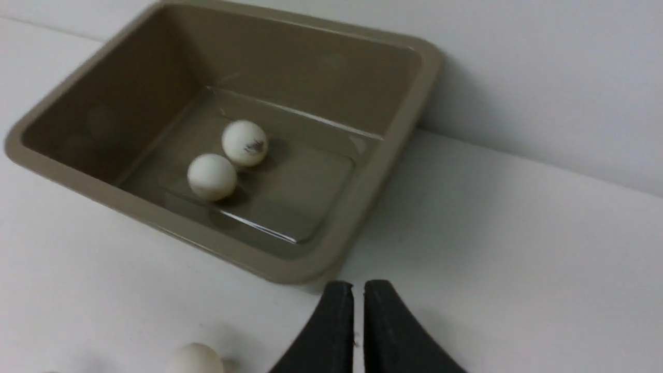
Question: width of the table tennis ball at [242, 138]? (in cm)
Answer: 4.1

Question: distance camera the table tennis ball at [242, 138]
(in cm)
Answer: 42.2

